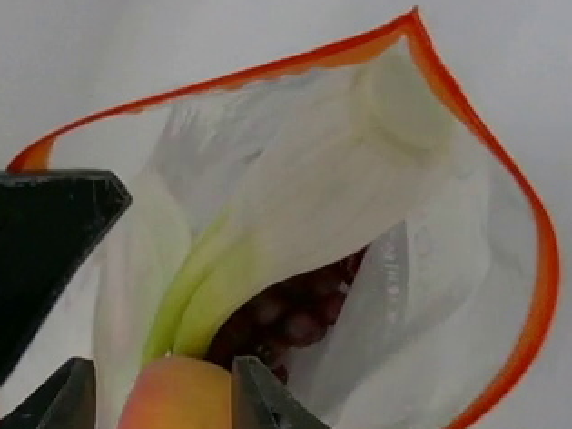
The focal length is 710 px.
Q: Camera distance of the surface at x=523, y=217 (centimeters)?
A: Maybe 40.4 centimeters.
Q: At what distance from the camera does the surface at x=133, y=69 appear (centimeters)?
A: That's 51.1 centimeters.
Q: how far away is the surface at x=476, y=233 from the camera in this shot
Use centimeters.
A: Depth: 40.9 centimeters.
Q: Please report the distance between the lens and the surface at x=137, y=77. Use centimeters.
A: About 50.8 centimeters.
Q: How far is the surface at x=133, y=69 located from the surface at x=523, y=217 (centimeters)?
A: Approximately 28.0 centimeters.
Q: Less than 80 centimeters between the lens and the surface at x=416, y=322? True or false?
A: true
